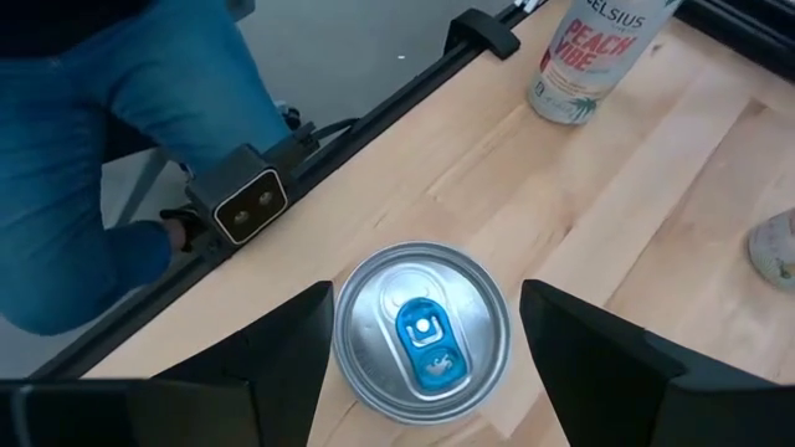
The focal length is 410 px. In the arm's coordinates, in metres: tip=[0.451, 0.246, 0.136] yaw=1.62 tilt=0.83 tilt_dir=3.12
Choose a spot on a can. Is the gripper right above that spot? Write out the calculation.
Can: at (609, 29)
Where the gripper would land: (394, 367)
Error right in the image ≈ 0.121 m
Error up in the image ≈ 0.181 m
Image right, in the arm's axes = (cos(yaw), sin(yaw)) = (cos(1.62), sin(1.62)) = (-0.049, 0.999)
Image up, in the arm's axes = (-sin(yaw), cos(yaw)) = (-0.999, -0.049)
Move = error right × image right + error up × image up = 0.121 × (-0.049, 0.999) + 0.181 × (-0.999, -0.049) = (-0.187, 0.112) m
Goal = tip + move = (0.451, 0.246) + (-0.187, 0.112) = (0.264, 0.358) m
Distance to move = √((-0.187)² + 0.112²) = 0.218 m
Lined up (within 0.02 m)? 0.218 ≥ 0.02, so no
